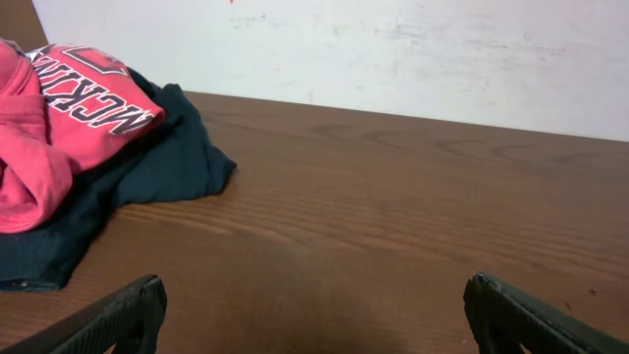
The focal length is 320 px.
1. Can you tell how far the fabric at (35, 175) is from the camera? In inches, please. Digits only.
9.9
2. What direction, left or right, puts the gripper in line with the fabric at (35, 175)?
left
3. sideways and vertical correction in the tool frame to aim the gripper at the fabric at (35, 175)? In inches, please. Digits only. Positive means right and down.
[-8.8, 1.4]
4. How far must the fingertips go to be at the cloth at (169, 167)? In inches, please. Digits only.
12.1
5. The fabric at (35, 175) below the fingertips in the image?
no
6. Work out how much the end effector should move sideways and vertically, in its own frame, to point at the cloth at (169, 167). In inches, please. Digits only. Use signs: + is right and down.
[-6.4, 2.9]
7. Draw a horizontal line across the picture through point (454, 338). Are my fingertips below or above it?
above
